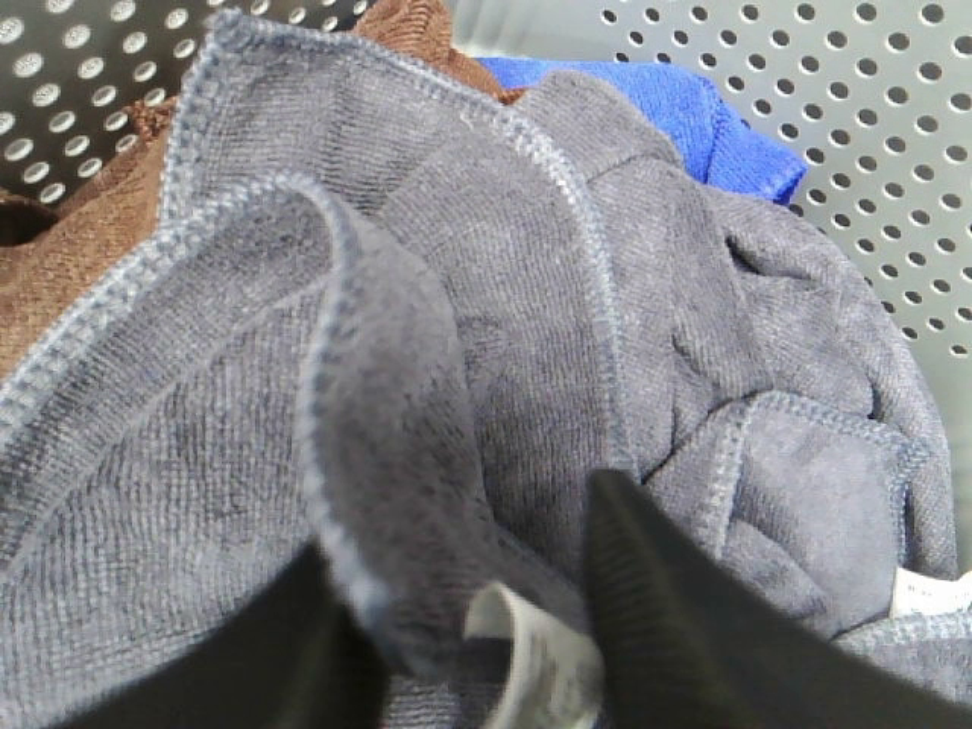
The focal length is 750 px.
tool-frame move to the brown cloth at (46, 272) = left: 3.3 in / up: 1.2 in / forward: 1.7 in
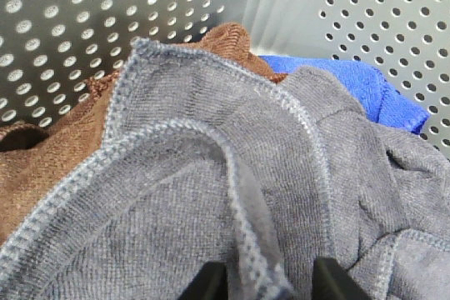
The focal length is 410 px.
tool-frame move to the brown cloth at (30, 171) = left: 3.5 in / up: 0.8 in / forward: 1.9 in
